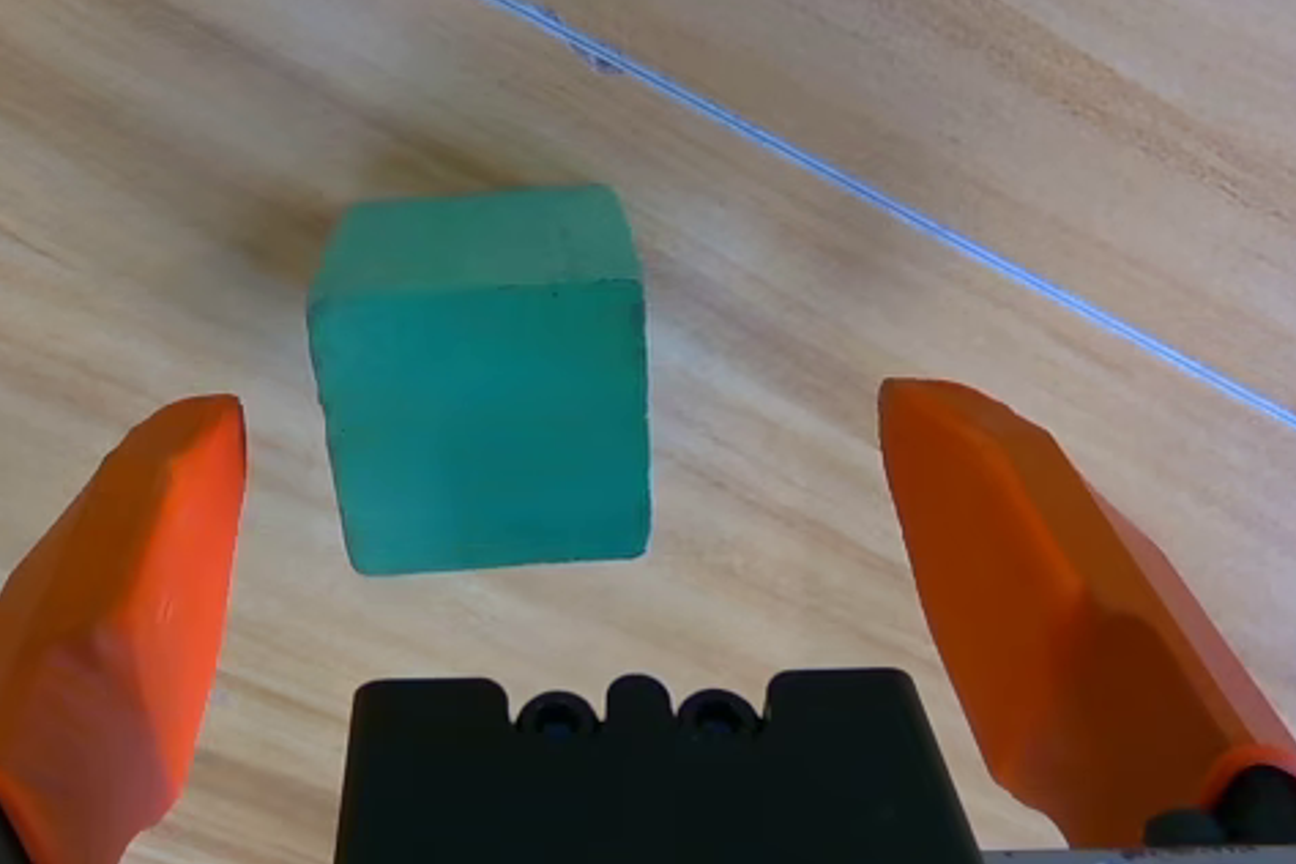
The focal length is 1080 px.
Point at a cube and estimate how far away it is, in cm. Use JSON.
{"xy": [482, 381], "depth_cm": 13.2}
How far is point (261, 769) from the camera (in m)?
0.21
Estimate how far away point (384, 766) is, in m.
0.07
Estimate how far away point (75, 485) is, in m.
0.18
